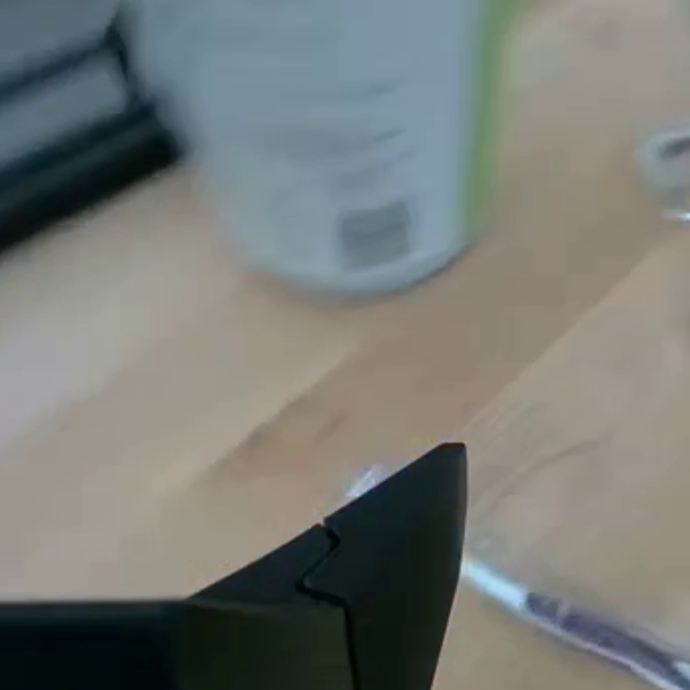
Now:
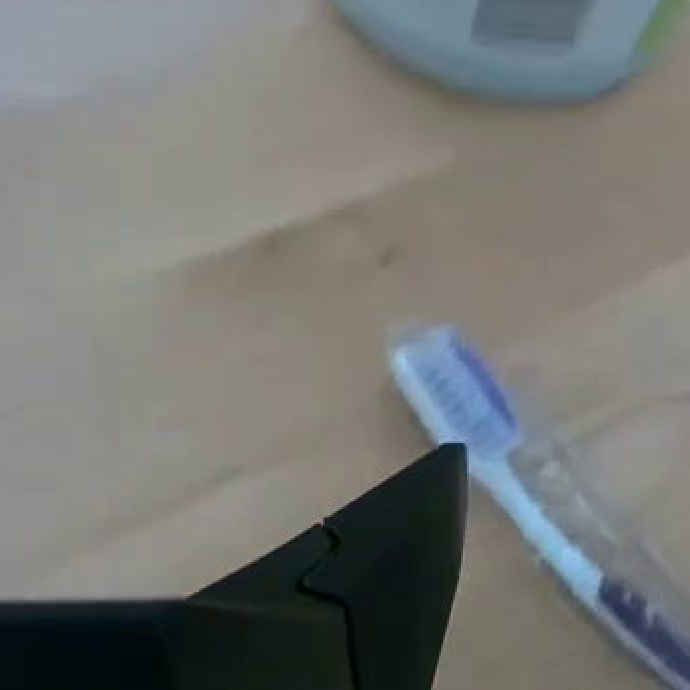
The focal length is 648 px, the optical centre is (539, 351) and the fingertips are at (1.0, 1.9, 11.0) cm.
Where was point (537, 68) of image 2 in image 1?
[392, 271]
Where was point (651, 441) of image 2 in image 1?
[540, 494]
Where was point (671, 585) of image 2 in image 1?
[576, 591]
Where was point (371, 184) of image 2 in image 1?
[308, 381]
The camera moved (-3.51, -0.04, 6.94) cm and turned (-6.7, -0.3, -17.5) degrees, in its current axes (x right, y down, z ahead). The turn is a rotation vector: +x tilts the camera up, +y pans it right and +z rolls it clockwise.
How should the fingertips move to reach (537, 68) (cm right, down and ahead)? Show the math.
Same point in image 1: (392, 271)
Lens distortion: small
Without the rotation = (392, 271) rotated by (6.7, 0.3, 17.5) degrees = (435, 152)
Parallax in x = 435 - 537 = -102 px
Pixels from centre = 435 - 539 = -104 px
Depth = (focal length * move right - pixels from centre * move ahead) / parallax = (648 * (-3.51) - (-104) * 6.94) / (-102) = (-2274.48 - (-721.76)) / (-102) = -1552.72 / (-102) = 15.2 cm
Right of the camera = (x - centre x) * depth / focal length = (537 - 539) * 15.2 / 648 = 0.0 cm
Down from the camera = (y - centre y) * depth / focal length = (68 - 351) * 15.2 / 648 = -6.6 cm
From the fingertips = (right, down, depth) - fingertips = (0.0, -6.6, 15.2) - (1.0, 1.9, 11.0) = (-1.0, -8.5, 4.2) cm
Between the fingers? no
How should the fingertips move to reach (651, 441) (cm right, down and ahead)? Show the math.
Same point in image 1: (540, 494)
Lens distortion: small
Without the rotation = (540, 494) rotated by (6.7, 0.3, 17.5) degrees = (512, 412)
Parallax in x = 512 - 651 = -139 px
Pixels from centre = 512 - 539 = -27 px
Depth = (focal length * move right - pixels from centre * move ahead) / parallax = (648 * (-3.51) - (-27) * 6.94) / (-139) = (-2274.48 - (-187.38)) / (-139) = -2087.1 / (-139) = 15.0 cm
Right of the camera = (x - centre x) * depth / focal length = (651 - 539) * 15.0 / 648 = 2.6 cm
Down from the camera = (y - centre y) * depth / focal length = (441 - 351) * 15.0 / 648 = 2.1 cm
From the fingertips = (right, down, depth) - fingertips = (2.6, 2.1, 15.0) - (1.0, 1.9, 11.0) = (1.6, 0.2, 4.0) cm
Between the fingers? no
